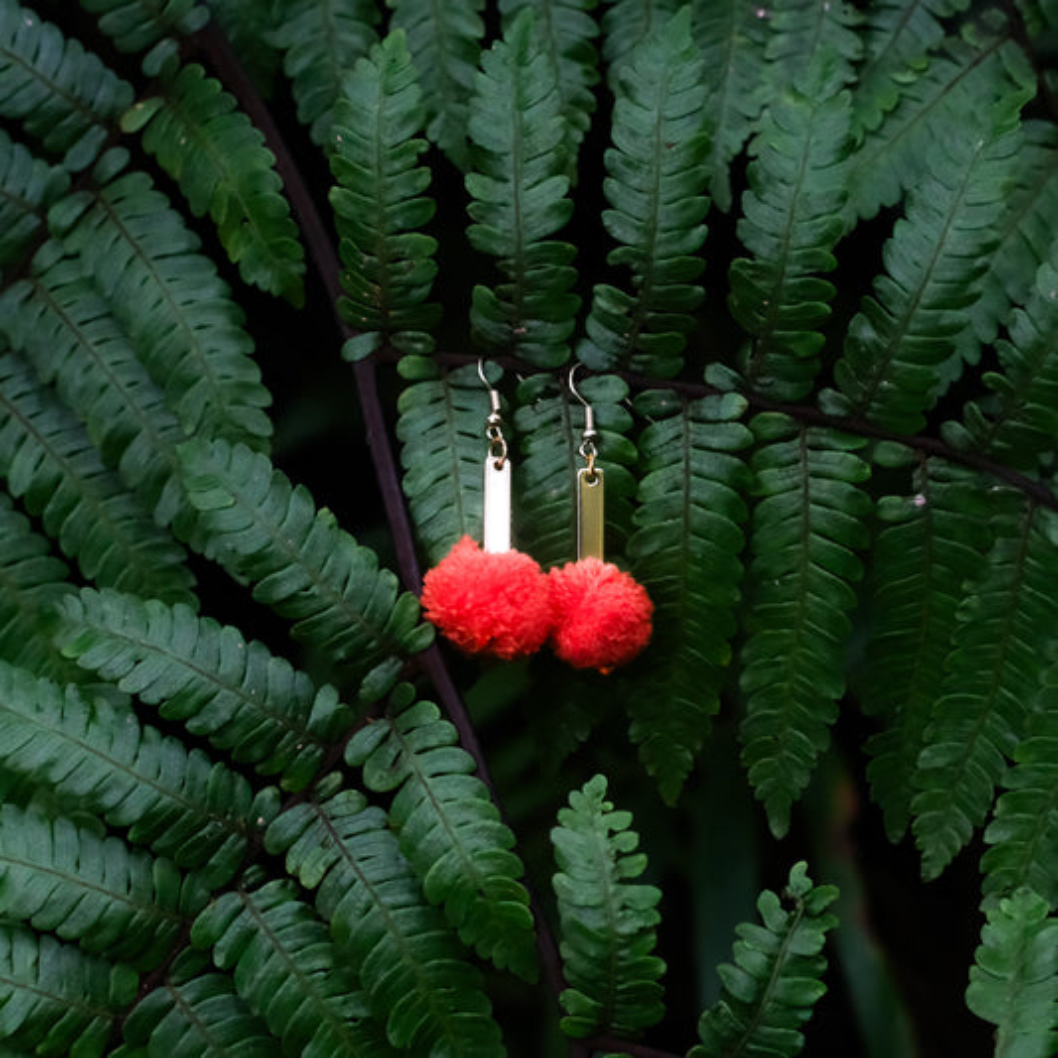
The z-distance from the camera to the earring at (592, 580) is 438mm.
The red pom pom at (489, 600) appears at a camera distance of 427mm.
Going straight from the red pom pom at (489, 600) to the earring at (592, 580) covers 26mm.
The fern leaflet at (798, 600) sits 447mm from the camera.
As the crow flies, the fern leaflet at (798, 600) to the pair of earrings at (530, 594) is 65mm.
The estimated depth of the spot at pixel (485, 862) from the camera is 421mm.
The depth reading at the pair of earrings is 434mm.
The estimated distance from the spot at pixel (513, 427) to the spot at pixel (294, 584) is 69mm.
